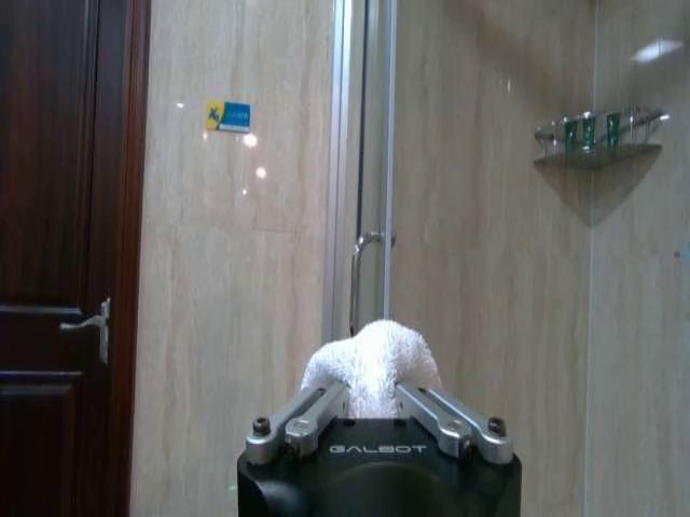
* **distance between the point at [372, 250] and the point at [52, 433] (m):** 1.053
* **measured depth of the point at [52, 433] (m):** 0.997
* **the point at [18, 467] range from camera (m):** 0.986
